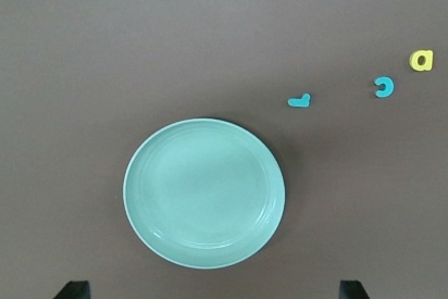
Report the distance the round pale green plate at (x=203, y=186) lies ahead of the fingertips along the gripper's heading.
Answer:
0.370 meters.
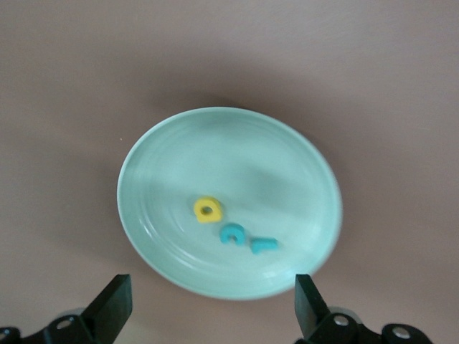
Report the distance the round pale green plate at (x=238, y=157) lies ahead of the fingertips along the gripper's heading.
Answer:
0.088 meters.
